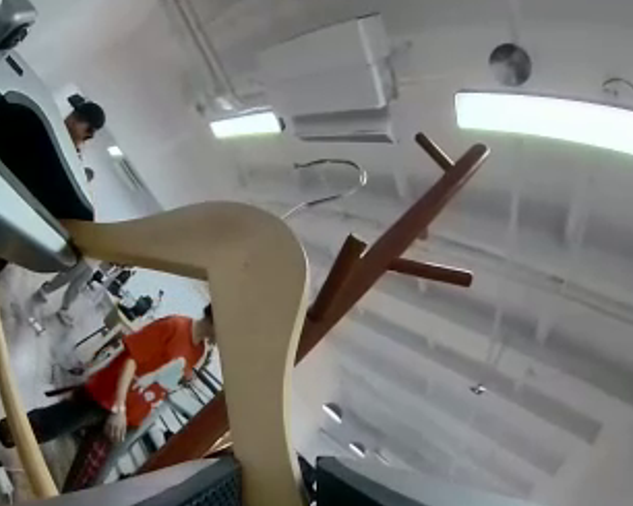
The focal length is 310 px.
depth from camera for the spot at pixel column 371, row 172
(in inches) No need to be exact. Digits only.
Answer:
116
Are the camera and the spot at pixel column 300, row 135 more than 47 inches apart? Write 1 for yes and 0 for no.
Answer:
1
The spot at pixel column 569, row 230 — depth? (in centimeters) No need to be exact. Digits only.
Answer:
191
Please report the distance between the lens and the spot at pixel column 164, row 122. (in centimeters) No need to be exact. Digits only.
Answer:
362
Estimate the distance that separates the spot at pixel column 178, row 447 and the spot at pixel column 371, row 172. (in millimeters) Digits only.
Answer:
2956
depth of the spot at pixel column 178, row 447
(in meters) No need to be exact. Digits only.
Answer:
0.20
